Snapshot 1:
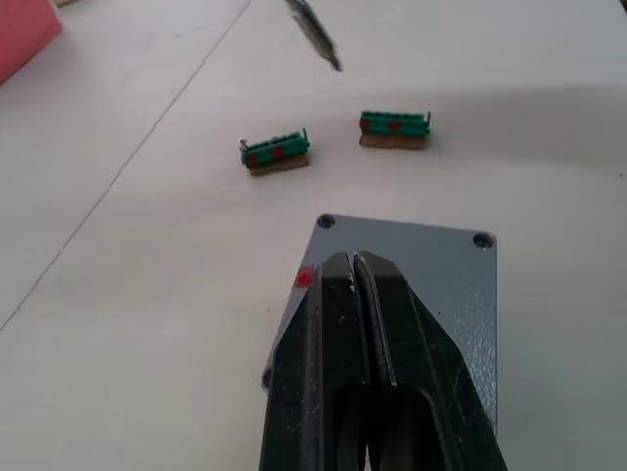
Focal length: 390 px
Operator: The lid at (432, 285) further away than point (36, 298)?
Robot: no
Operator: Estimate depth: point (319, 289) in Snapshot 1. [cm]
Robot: ~7.2 cm
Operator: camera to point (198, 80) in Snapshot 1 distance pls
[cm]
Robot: ~37.7 cm
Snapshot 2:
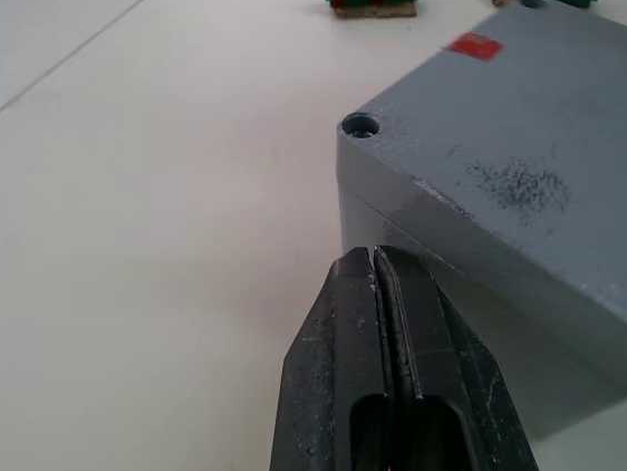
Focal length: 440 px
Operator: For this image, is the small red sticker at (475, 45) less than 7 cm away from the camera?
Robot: no
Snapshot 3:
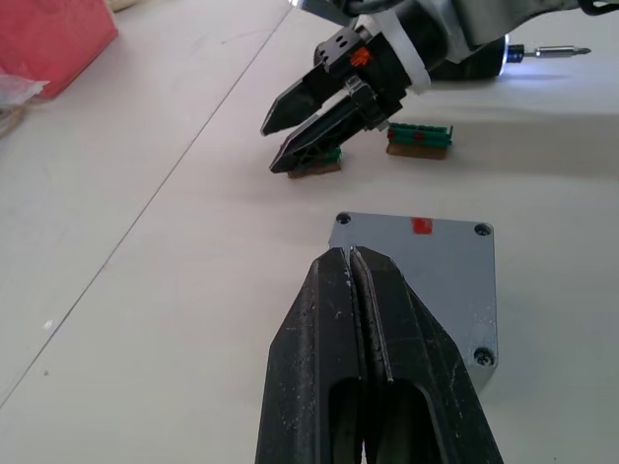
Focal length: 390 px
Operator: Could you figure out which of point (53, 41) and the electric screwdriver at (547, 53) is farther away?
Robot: point (53, 41)
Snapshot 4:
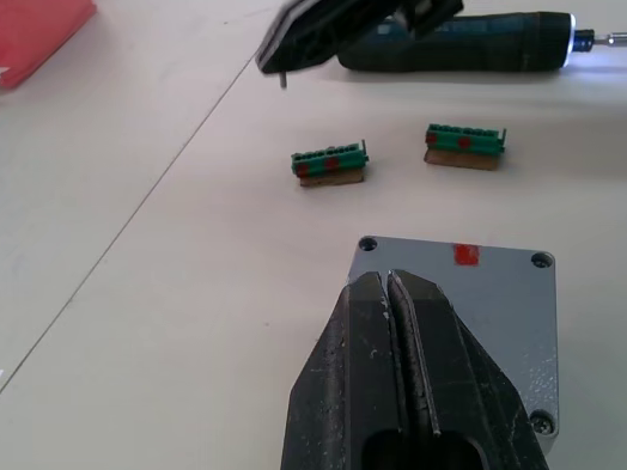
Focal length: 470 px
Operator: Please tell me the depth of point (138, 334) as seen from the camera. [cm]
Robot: ~25.8 cm
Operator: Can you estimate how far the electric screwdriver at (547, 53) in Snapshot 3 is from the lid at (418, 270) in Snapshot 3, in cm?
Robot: ~30.0 cm
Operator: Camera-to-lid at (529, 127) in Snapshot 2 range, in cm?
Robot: ~8.5 cm
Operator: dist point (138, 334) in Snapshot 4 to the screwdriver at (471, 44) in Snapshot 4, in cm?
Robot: ~29.1 cm
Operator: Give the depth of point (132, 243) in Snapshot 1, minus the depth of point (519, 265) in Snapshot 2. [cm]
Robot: 18.3 cm
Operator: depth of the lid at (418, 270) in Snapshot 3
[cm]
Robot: ~17.2 cm
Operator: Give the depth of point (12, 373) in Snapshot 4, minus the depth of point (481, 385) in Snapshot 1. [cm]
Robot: 14.6 cm
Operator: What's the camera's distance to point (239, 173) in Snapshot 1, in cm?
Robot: ~27.9 cm
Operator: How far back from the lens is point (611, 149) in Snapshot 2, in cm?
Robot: ~8.1 cm
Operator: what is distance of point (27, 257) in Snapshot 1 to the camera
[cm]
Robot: ~26.1 cm
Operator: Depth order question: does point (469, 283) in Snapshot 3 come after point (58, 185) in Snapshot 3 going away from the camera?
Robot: no
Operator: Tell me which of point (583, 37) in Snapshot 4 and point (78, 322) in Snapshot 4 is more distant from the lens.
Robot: point (583, 37) in Snapshot 4
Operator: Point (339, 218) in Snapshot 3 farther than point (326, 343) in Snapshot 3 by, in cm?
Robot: ~13.9 cm
